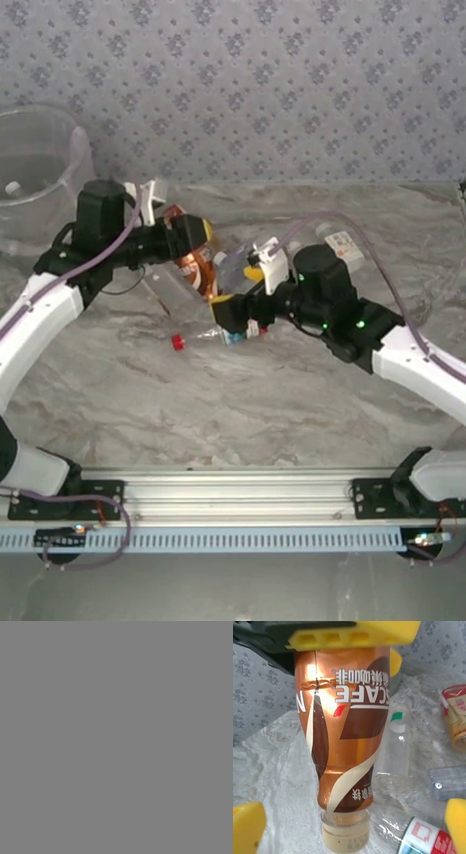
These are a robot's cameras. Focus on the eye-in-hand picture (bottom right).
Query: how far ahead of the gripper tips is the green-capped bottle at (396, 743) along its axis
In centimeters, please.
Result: That'd be 31.4 cm.
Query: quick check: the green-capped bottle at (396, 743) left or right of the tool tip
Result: For the green-capped bottle at (396, 743), it's right.
